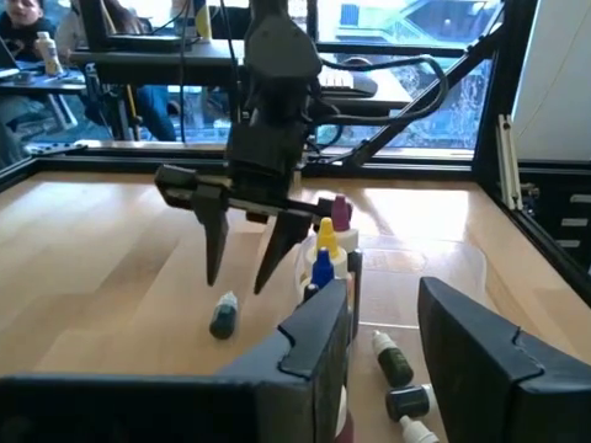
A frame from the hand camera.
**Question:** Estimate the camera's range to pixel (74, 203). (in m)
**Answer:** 0.571 m.

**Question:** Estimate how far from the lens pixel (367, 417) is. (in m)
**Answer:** 0.261 m.

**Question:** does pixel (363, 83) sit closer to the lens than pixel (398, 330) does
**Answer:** No.

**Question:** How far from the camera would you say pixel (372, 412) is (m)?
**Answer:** 0.264 m.

